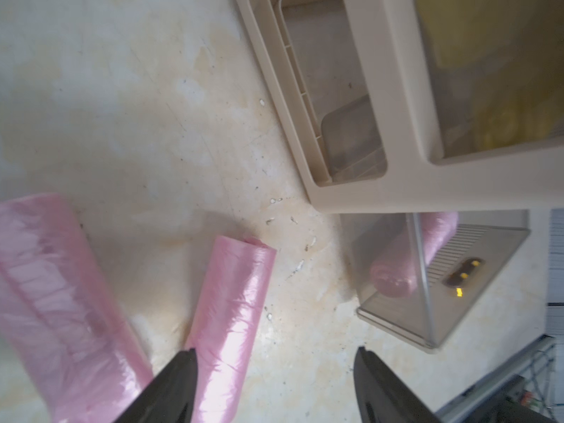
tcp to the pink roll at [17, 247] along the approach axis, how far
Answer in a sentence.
That'd be 11 mm.
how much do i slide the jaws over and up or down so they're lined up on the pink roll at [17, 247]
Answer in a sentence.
I'd say 92 mm to the left and 42 mm up.
